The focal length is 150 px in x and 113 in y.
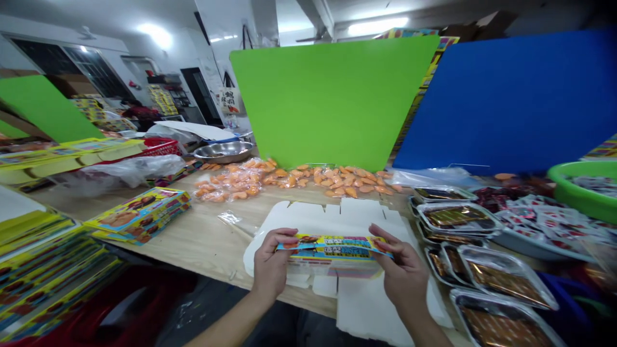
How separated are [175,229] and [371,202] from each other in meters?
0.675

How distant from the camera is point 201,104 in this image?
556.6 centimetres

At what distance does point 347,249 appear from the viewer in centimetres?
26.5

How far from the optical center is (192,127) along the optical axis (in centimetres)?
109.0

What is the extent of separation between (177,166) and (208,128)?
1.767 ft

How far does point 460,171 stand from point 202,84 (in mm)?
6222

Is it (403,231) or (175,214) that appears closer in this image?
(403,231)

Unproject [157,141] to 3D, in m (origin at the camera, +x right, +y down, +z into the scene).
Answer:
(-0.953, -0.276, 0.997)

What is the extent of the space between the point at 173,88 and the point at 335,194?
6126mm

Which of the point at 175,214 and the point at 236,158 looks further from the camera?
the point at 236,158

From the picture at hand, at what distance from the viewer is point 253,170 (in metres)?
0.673

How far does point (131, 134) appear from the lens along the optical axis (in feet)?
5.502

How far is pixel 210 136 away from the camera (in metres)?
1.060

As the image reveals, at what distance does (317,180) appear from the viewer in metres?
0.707

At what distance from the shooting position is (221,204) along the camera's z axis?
60.3cm

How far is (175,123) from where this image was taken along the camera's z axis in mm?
1085

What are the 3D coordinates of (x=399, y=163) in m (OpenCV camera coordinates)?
(0.507, -0.067, 0.784)

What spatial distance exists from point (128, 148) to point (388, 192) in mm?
1260

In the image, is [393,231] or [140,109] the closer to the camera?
[393,231]

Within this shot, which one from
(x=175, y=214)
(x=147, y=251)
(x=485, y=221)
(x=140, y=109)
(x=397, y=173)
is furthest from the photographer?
(x=140, y=109)

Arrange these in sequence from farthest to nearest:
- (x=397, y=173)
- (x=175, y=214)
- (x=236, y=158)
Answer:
(x=236, y=158), (x=397, y=173), (x=175, y=214)

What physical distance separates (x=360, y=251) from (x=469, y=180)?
0.772 m

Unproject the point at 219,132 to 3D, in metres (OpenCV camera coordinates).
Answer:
(-0.631, -0.420, 1.167)
